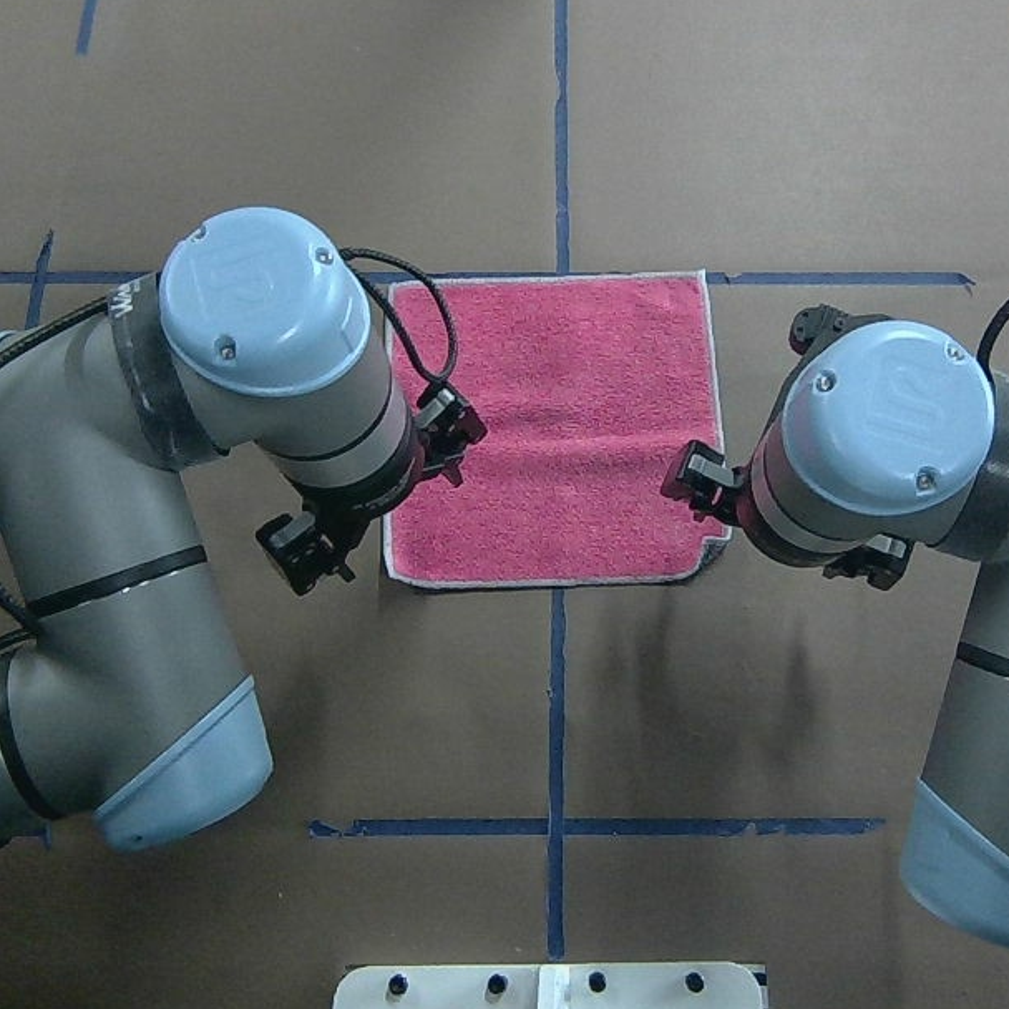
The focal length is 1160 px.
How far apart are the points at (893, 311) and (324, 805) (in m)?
0.544
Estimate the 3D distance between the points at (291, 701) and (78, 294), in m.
0.359
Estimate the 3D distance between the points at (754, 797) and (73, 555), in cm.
47.5
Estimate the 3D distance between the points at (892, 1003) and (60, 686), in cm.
53.9
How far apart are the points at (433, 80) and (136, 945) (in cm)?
67.4
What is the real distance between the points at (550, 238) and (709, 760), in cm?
40.9
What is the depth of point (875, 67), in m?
0.974
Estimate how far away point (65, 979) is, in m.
0.720
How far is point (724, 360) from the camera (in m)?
0.872
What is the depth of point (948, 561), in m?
0.821
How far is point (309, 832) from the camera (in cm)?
75.6
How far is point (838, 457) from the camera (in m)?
0.455
